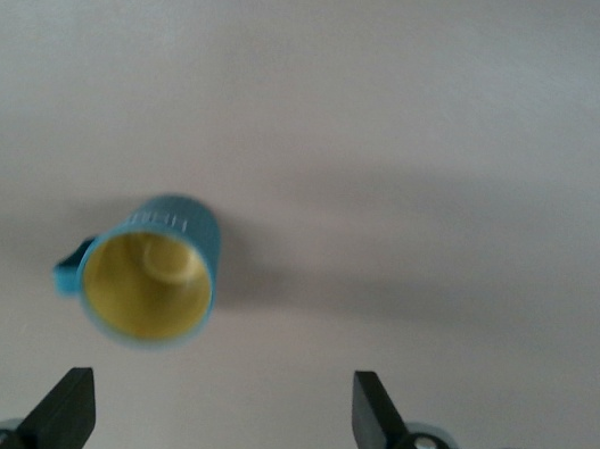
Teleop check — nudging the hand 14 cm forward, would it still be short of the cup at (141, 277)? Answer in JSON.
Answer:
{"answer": true}
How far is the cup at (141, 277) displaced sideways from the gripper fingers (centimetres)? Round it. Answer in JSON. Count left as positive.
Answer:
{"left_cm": 8}
